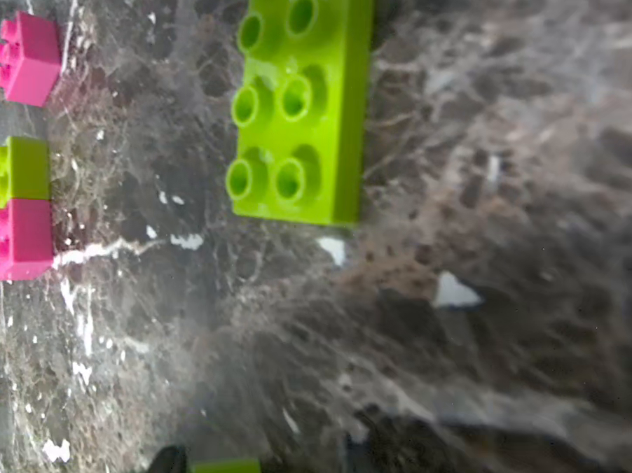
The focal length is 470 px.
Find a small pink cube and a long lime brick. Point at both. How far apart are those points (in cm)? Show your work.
Small pink cube: at (27, 53), depth ≈ 23.6 cm
Long lime brick: at (303, 38), depth ≈ 9.8 cm
Gap in the image plane ≈ 13.0 cm
Depth gap = 23.6 - 9.8 = 13.8 cm
Distance = sqrt(gap in the image plane^2 + depth gap^2) = sqrt(13.0^2 + 13.8^2) = 19.0 cm
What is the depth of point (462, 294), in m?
0.08
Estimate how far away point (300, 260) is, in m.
0.11
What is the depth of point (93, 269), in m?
0.20
